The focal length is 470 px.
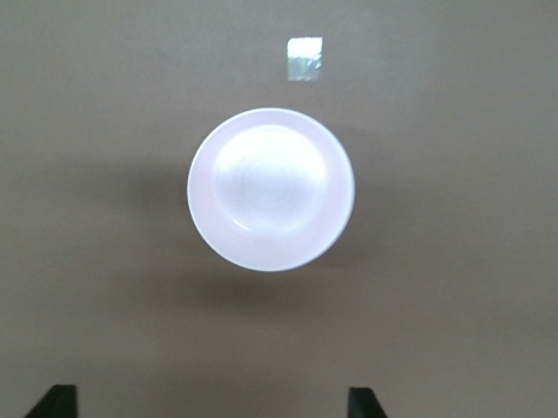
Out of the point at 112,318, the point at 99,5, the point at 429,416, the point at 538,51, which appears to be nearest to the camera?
the point at 99,5

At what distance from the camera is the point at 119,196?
14.80 inches

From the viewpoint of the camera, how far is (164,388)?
413mm

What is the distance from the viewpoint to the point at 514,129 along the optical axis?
14.95 inches

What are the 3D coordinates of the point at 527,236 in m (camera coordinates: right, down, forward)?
(0.203, 0.023, 0.398)

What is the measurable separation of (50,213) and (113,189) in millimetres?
59

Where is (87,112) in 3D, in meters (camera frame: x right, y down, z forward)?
(-0.152, -0.076, 0.361)

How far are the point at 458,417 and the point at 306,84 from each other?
326mm

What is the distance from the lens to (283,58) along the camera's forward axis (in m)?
0.36

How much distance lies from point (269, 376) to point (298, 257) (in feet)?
0.42

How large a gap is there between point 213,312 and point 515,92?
0.981ft

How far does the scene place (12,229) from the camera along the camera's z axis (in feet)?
1.24

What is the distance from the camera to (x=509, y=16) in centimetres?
36.2

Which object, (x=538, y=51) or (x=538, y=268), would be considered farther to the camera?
(x=538, y=268)

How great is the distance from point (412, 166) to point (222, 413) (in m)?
0.28

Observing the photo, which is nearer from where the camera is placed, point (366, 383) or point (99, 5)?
point (99, 5)

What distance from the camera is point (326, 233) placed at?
358mm

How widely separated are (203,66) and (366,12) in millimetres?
129

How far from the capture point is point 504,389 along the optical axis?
42.7cm

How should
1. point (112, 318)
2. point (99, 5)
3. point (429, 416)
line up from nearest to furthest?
1. point (99, 5)
2. point (112, 318)
3. point (429, 416)

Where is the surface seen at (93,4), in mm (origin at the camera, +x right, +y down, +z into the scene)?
(-140, -155, 345)

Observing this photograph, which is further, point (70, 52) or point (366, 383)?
point (366, 383)

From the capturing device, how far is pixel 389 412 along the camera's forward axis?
1.401ft
